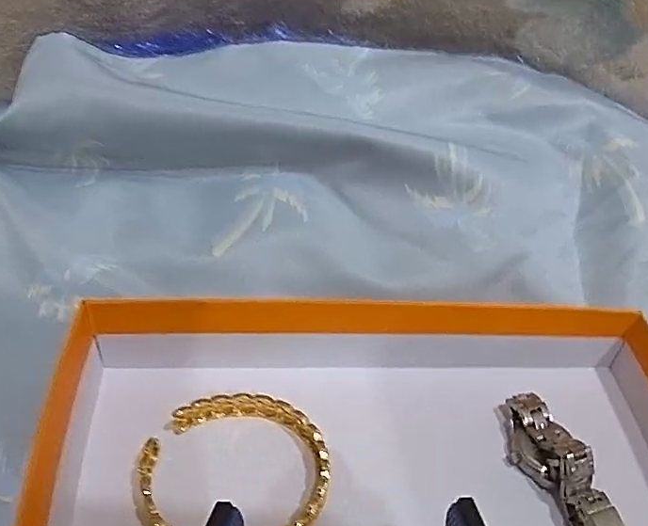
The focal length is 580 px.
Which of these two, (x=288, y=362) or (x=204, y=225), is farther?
(x=204, y=225)

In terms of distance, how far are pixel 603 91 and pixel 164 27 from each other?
0.871 ft

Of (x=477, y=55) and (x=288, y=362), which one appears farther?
(x=477, y=55)

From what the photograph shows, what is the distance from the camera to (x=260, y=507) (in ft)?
0.515

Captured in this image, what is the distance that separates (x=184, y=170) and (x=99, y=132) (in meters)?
0.046

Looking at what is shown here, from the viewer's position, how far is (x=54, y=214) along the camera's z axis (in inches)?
9.66

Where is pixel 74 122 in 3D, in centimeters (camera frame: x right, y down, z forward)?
(-11.8, -7.1, 25.4)

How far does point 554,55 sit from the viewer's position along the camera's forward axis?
12.58 inches

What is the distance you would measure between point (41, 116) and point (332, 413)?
19.9 centimetres

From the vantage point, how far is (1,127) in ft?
0.837

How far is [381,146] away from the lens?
249mm

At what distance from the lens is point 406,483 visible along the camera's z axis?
0.168 meters

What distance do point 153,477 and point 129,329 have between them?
0.051m

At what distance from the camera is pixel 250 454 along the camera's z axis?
0.563 ft

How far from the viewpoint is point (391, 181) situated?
250 millimetres

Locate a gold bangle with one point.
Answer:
[239,476]

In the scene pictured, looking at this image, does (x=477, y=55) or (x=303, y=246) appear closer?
(x=303, y=246)

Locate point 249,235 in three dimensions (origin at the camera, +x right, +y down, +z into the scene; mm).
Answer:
(-32, -12, 245)

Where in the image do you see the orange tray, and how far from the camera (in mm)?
[30,504], 123 mm

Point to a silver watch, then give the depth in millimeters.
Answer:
(568, 486), 161 millimeters
